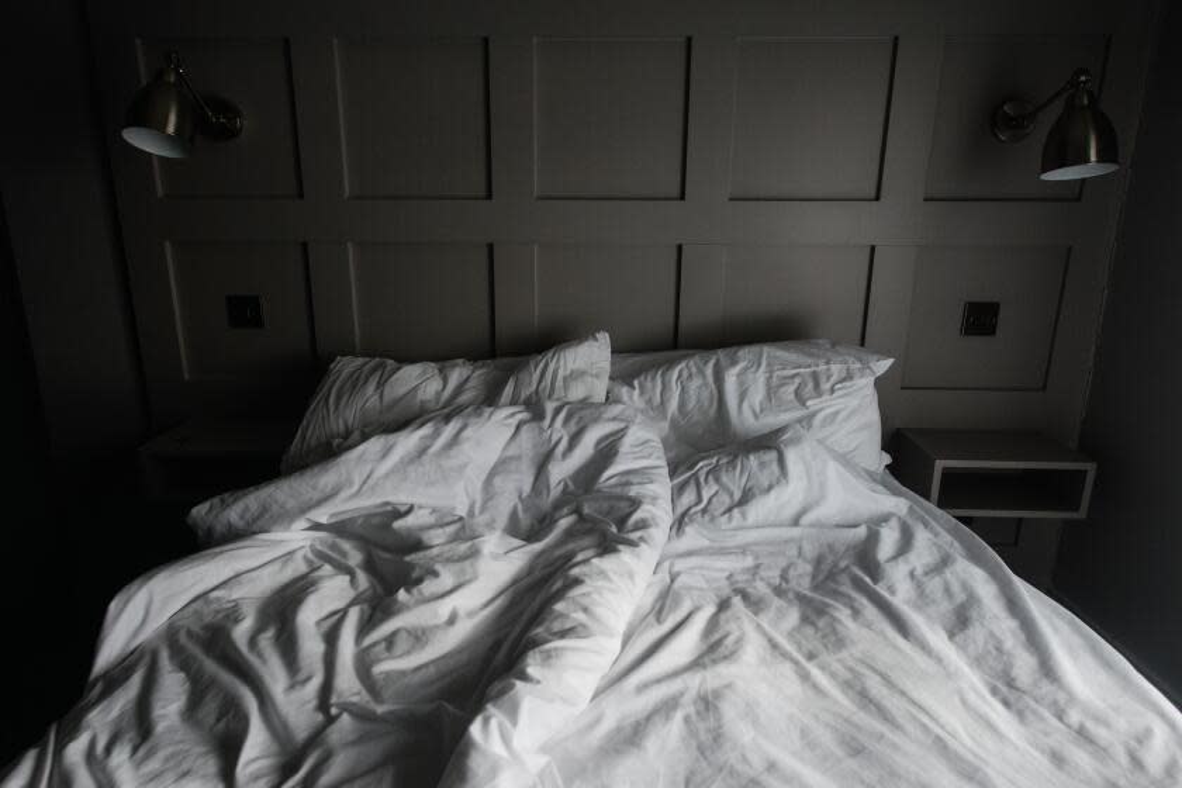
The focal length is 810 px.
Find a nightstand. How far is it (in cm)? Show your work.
Location: (999, 488)
Edges: (892, 441), (1081, 518)
Apparent size = √((1081 - 892)² + (518 - 441)²) = 204 px
Physical size ≈ 48.7 cm
Depth = focal length · physical size / apparent size = 810 · 48.7 / 204 = 193.4 cm
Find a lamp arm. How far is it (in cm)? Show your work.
Location: (196, 94)
Edges: (169, 52), (224, 125)
Apparent size = √((224 - 169)² + (125 - 52)²) = 91 px
Physical size ≈ 20.9 cm
Depth = focal length · physical size / apparent size = 810 · 20.9 / 91 = 186.0 cm
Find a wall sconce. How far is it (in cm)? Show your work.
Location: (1067, 134)
Edges: (998, 107), (1115, 151)
Apparent size = √((1115 - 998)² + (151 - 107)²) = 125 px
Physical size ≈ 24.2 cm
Depth = focal length · physical size / apparent size = 810 · 24.2 / 125 = 156.8 cm
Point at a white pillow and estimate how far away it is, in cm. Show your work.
Location: (438, 390)
Edges: (300, 424), (609, 359)
Apparent size = √((609 - 300)² + (424 - 359)²) = 316 px
Physical size ≈ 67.9 cm
Depth = focal length · physical size / apparent size = 810 · 67.9 / 316 = 174.0 cm
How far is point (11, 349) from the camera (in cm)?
197.7
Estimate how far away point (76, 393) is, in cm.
205.2
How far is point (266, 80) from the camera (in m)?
1.876
